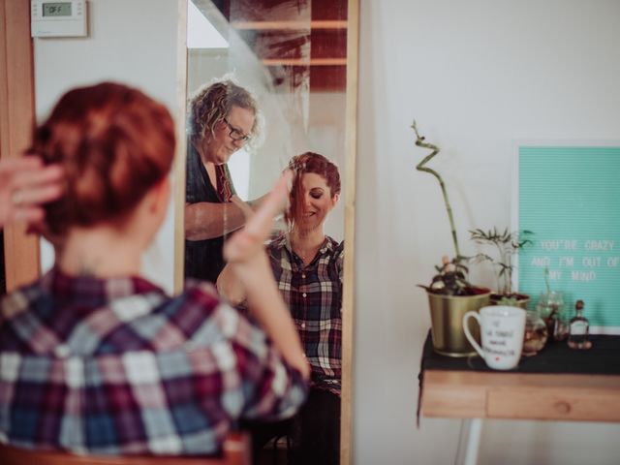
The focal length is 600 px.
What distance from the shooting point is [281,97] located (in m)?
1.76

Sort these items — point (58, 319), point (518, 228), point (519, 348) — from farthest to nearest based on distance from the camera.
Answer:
point (518, 228) → point (519, 348) → point (58, 319)

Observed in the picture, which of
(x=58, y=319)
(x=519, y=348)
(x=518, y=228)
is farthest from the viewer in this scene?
(x=518, y=228)

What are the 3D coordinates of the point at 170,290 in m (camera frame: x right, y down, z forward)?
(-0.45, 0.19, 1.94)

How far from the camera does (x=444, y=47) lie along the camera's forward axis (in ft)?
5.78

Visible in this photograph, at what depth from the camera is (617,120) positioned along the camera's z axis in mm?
1732

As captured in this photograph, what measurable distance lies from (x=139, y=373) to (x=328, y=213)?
1013 millimetres

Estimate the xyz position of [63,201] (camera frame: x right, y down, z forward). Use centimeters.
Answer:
(-36, -4, 87)

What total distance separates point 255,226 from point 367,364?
41.7 inches

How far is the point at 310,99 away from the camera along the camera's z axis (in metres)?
1.74

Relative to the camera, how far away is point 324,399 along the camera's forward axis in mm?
1817

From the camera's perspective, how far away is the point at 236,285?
1856 millimetres

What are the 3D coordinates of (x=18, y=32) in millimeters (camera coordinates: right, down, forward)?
(-929, -639, 1917)

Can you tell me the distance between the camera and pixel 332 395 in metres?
1.82

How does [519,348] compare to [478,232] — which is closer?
[519,348]

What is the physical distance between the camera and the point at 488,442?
186 cm

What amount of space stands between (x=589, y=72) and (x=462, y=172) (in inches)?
18.0

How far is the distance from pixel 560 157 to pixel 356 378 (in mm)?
899

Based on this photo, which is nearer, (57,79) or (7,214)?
(7,214)

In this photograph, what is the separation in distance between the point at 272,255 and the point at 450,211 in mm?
536

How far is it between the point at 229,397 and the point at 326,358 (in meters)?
0.97

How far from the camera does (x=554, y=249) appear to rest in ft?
5.72

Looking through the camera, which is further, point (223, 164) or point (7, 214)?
point (223, 164)
